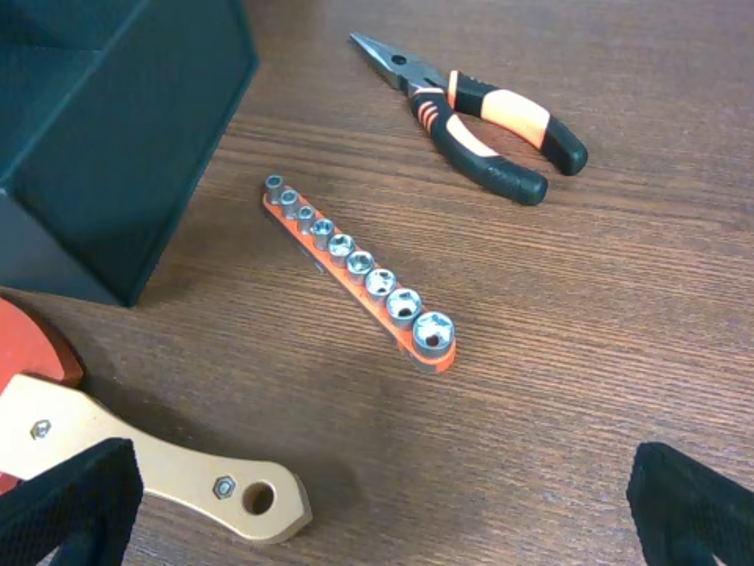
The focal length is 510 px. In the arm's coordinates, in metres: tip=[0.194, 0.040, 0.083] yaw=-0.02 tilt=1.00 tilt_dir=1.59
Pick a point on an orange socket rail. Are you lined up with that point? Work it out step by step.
Orange socket rail: pixel (431, 363)
Where the gripper would land, going straight down: (398, 531)
Error right in the image ~ 0.013 m
Error up in the image ~ 0.057 m
Image right, in the arm's axes = (cos(yaw), sin(yaw)) = (cos(-0.02), sin(-0.02)) = (1.000, -0.020)
Image up, in the arm's axes = (-sin(yaw), cos(yaw)) = (0.020, 1.000)
Move = error right * image right + error up * image up = 0.013 * (1.000, -0.020) + 0.057 * (0.020, 1.000) = (0.014, 0.057) m
Goal = tip + move = (0.194, 0.040) + (0.014, 0.057) = (0.208, 0.097) m
Length of the move = sqrt(0.014**2 + 0.057**2) = 0.059 m
Lined up (within 0.02 m)? 0.059 >= 0.02, so no
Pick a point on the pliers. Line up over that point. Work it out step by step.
Pliers: pixel (439, 95)
Where the gripper would land, going straight down: (398, 531)
Error right in the image ~ 0.024 m
Error up in the image ~ 0.208 m
Image right, in the arm's axes = (cos(yaw), sin(yaw)) = (cos(-0.02), sin(-0.02)) = (1.000, -0.020)
Image up, in the arm's axes = (-sin(yaw), cos(yaw)) = (0.020, 1.000)
Move = error right * image right + error up * image up = 0.024 * (1.000, -0.020) + 0.208 * (0.020, 1.000) = (0.028, 0.208) m
Goal = tip + move = (0.194, 0.040) + (0.028, 0.208) = (0.222, 0.248) m
Length of the move = sqrt(0.028**2 + 0.208**2) = 0.210 m
Lined up already (within 0.02 m)? 0.210 >= 0.02, so no
